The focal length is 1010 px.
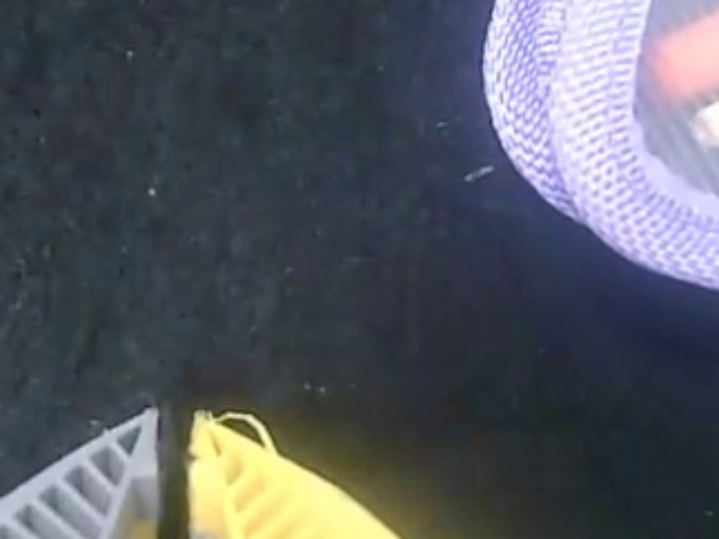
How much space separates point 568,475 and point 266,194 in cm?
5.7

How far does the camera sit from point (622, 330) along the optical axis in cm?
14.6

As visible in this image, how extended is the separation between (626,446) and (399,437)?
3.2 centimetres

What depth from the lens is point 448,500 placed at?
0.464 feet

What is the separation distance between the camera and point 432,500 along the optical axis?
14.1cm

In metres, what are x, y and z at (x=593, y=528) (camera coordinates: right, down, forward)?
(0.032, 0.036, 0.144)

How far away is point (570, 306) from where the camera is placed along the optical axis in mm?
146

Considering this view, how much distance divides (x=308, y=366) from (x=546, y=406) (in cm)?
3.4

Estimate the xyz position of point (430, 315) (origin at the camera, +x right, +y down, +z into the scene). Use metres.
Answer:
(0.010, 0.006, 0.143)

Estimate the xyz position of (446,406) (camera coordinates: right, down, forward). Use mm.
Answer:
(12, 19, 142)

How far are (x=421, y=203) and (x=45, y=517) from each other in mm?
66

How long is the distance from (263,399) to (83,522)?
3.4 centimetres

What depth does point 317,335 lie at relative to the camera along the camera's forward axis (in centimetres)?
14.0

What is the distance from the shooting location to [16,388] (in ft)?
0.444

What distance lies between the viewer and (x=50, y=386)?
136 mm

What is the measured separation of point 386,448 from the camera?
0.141 metres

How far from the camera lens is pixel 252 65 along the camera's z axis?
0.466ft

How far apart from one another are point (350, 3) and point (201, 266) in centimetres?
4.3
